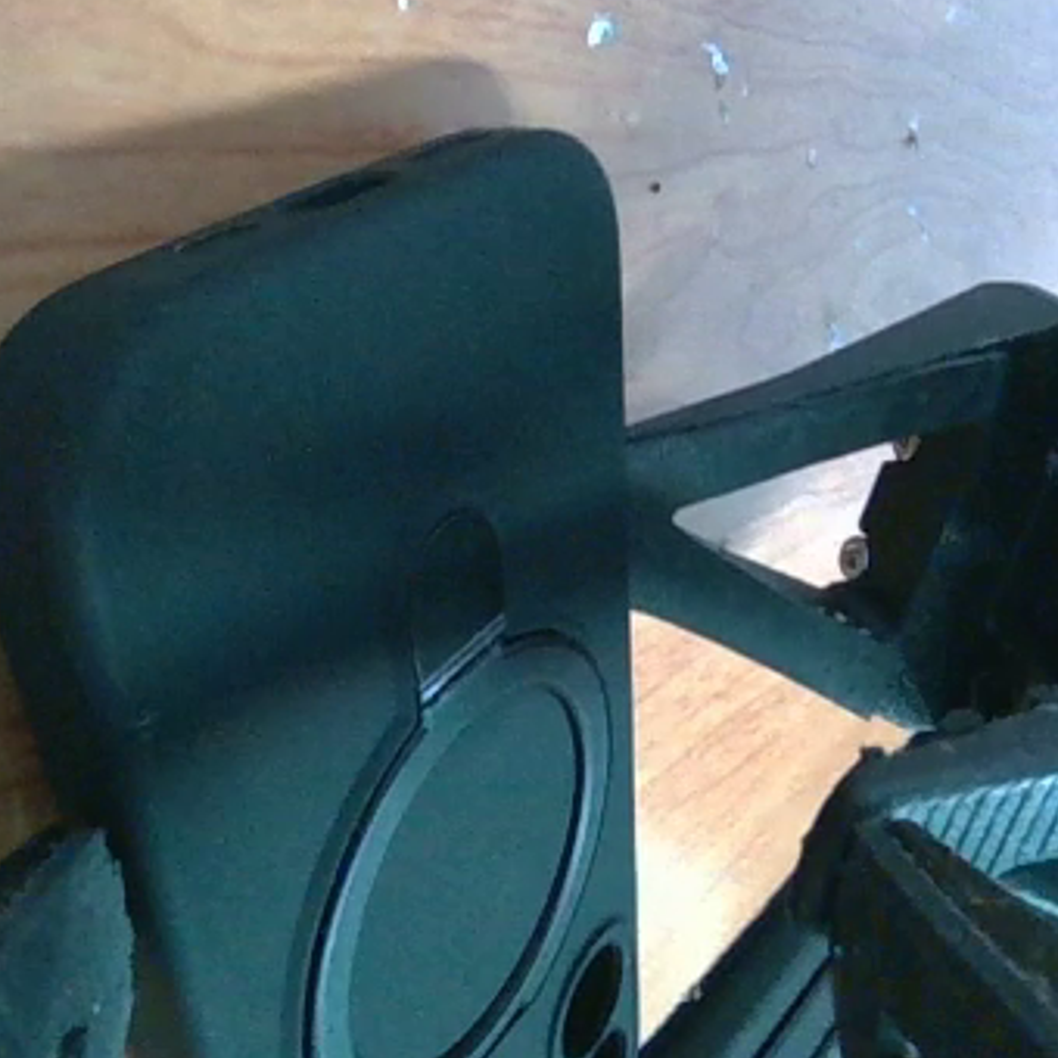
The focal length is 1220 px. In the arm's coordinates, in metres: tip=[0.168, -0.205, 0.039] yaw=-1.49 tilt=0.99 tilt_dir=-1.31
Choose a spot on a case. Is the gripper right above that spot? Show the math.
Case: at (381, 605)
Spot straight below the gripper: (309, 826)
Offset right in the image ≈ 0.010 m
Offset up in the image ≈ 0.016 m
Image right, in the arm's axes = (cos(yaw), sin(yaw)) = (cos(-1.49), sin(-1.49)) = (0.081, -0.997)
Image up, in the arm's axes = (-sin(yaw), cos(yaw)) = (0.997, 0.081)
Move = offset right × image right + offset up × image up = 0.010 × (0.081, -0.997) + 0.016 × (0.997, 0.081) = (0.017, -0.009) m
New position = tip + move = (0.168, -0.205) + (0.017, -0.009) = (0.185, -0.214) m
Length of the move = √(0.017² + (-0.009)²) = 0.019 m
Lined up (within 0.02 m)? 0.019 < 0.02, so yes
